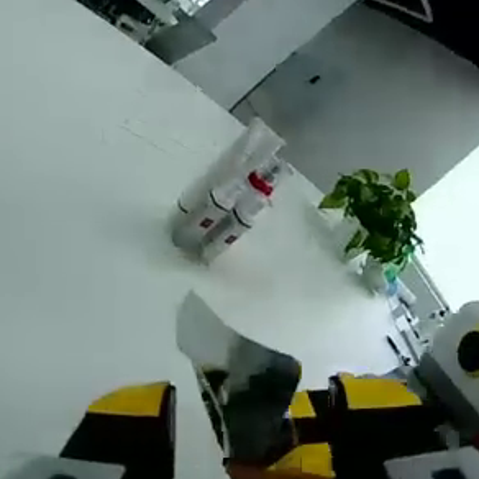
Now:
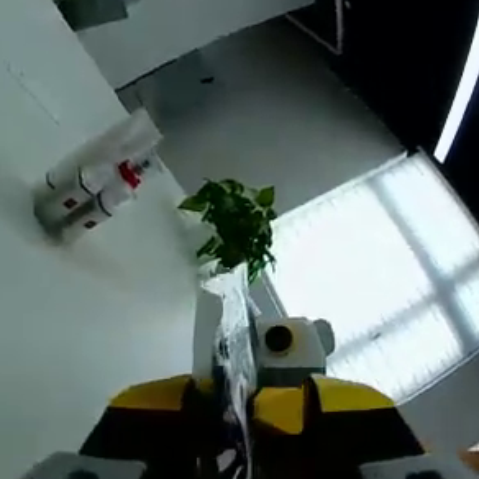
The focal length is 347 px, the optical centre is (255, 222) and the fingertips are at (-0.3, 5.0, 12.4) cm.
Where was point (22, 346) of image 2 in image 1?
[172, 367]
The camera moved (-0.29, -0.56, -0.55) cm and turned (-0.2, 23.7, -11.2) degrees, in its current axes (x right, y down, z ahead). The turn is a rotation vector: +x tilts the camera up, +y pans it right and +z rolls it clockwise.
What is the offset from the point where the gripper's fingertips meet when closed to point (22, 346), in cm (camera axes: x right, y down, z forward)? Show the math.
Same point in image 1: (172, 367)
Lens distortion: too large to triangulate
Depth ≈ 24.9 cm
Right of the camera ≈ -21.3 cm
Down from the camera ≈ 11.4 cm
From the fingertips = (right, down, depth) - fingertips = (-21.3, 11.4, 24.9) - (-0.3, 5.0, 12.4) = (-21.0, 6.4, 12.5) cm
Between the fingers? no
